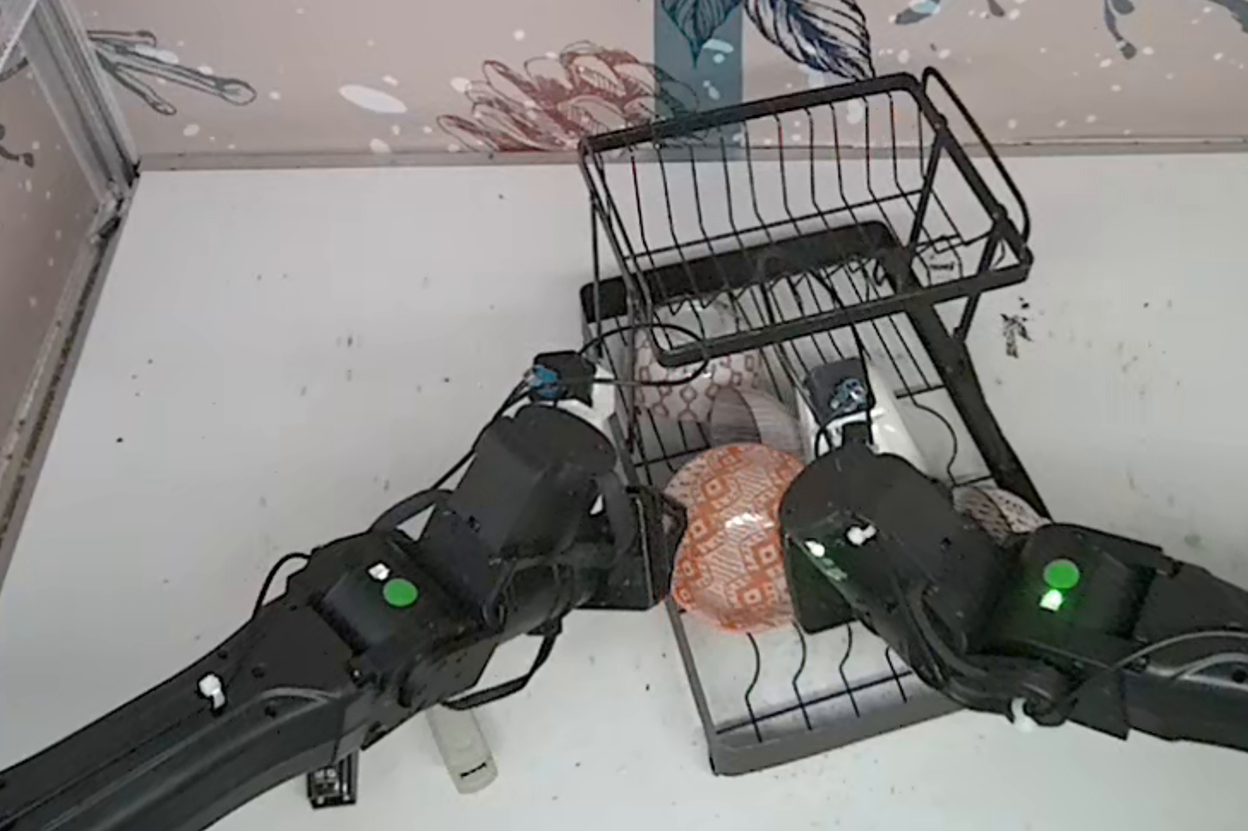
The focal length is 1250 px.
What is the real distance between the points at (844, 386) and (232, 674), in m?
0.338
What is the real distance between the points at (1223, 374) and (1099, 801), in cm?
40.0
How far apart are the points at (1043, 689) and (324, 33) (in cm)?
88.4
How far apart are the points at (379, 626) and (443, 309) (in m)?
0.575
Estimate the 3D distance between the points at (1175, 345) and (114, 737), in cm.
91.2
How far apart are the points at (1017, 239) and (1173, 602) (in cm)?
35.1
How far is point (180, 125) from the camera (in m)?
1.243
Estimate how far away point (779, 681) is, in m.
0.889
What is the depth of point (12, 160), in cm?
111.4
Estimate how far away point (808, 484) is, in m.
0.613
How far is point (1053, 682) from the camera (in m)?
0.531
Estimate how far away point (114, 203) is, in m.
1.271
